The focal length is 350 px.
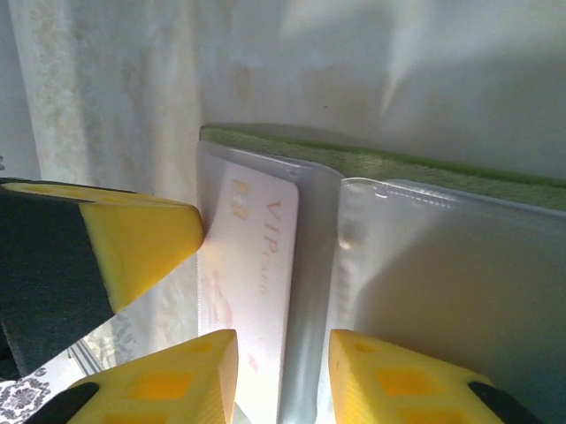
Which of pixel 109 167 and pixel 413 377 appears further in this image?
pixel 109 167

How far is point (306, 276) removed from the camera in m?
0.100

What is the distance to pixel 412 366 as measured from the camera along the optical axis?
0.071m

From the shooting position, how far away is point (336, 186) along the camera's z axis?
94 mm

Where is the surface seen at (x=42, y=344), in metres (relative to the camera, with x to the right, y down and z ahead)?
(-0.072, 0.039, 0.103)

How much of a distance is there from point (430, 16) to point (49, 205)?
10.7 centimetres

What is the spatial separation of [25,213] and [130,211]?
2.8cm

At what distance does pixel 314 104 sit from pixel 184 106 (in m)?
0.077

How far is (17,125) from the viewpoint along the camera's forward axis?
0.497m

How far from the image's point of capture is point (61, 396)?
0.060 metres

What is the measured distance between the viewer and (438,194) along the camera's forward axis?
0.074 meters

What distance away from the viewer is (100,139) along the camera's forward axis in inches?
9.77

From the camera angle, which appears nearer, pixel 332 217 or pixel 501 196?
pixel 501 196

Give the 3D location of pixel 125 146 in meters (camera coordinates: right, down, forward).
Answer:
(-0.097, -0.043, 0.213)

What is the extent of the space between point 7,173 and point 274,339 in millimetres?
561

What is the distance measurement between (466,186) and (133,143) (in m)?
0.185

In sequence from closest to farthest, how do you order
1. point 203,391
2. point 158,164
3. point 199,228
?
point 203,391 < point 199,228 < point 158,164

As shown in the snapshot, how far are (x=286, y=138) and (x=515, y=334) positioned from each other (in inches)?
3.00

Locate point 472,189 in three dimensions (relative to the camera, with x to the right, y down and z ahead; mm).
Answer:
(38, -5, 69)

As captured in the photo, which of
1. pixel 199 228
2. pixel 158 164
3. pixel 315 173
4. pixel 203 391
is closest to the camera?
pixel 203 391

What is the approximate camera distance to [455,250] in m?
0.074

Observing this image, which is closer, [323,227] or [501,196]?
[501,196]

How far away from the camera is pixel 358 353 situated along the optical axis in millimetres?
76
